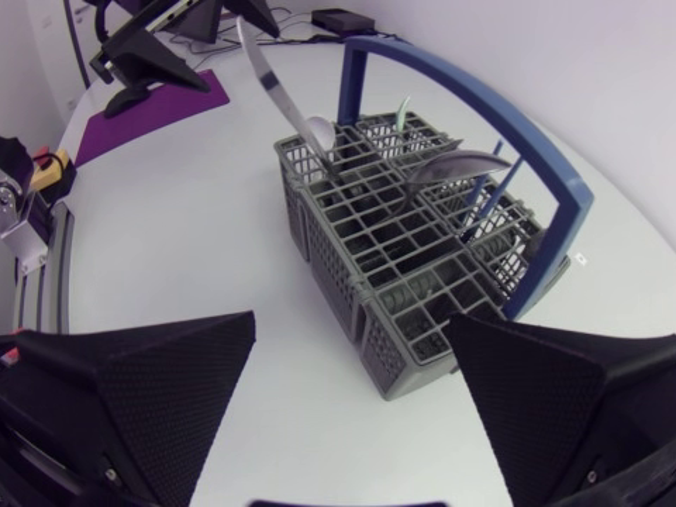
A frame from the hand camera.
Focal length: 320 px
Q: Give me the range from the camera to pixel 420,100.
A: 56.1cm.
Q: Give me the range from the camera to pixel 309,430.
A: 23.5cm.
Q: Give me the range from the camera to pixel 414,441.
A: 22.7cm.
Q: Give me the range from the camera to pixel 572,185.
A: 11.0cm.
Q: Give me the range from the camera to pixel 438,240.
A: 20.1cm.
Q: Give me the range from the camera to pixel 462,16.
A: 58.4cm.
